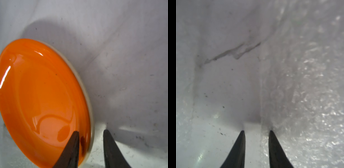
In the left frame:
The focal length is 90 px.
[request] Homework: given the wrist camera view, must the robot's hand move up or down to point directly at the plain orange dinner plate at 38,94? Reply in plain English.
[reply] For pointing at the plain orange dinner plate at 38,94, the required shift in the wrist image is up.
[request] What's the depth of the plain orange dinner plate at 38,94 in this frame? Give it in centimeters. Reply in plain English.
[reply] The camera sees the plain orange dinner plate at 38,94 at a depth of 12.0 centimetres.
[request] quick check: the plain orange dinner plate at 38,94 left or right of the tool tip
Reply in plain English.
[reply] Horizontally, the plain orange dinner plate at 38,94 is offset from the gripper to the left.
